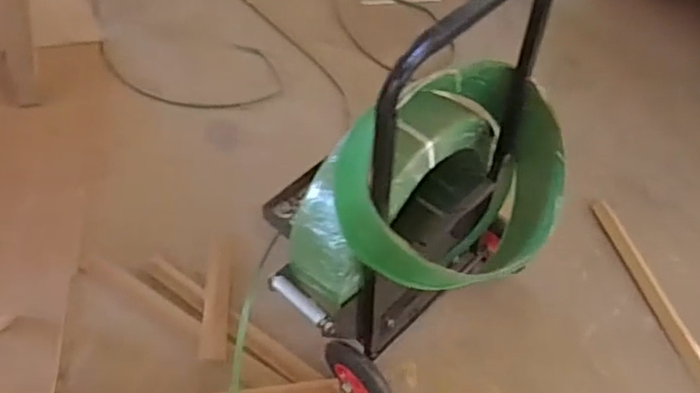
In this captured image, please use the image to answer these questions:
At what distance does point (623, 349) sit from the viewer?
1723mm

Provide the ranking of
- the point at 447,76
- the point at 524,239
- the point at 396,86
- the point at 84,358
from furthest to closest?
the point at 84,358 → the point at 524,239 → the point at 447,76 → the point at 396,86

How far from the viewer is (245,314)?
1.541m

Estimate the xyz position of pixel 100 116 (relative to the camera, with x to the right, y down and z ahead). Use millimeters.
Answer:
(-856, -275, 2228)

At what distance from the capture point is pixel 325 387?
5.098ft

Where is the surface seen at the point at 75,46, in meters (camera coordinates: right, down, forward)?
(-0.931, -0.511, 2.204)

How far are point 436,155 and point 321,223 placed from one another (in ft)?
0.838

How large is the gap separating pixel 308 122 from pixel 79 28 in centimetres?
88.2

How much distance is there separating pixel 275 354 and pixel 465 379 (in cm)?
51.6

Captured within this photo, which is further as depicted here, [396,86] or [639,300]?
[639,300]

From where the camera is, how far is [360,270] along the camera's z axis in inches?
48.82

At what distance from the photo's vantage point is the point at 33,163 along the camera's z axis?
214.7cm

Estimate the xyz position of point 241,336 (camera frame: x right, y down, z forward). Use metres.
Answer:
(-0.256, 0.332, 1.536)

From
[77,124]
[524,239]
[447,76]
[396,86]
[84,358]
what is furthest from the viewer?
[77,124]

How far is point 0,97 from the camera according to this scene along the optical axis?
204.2cm

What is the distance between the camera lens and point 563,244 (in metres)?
1.851

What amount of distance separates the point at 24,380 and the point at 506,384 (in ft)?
3.958

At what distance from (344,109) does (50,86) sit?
3.224 ft

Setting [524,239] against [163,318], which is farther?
[163,318]

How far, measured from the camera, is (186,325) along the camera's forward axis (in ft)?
5.482

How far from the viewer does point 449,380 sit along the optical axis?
5.546 feet

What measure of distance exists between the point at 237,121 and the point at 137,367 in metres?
0.814

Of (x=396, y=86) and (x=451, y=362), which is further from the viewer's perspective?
(x=451, y=362)
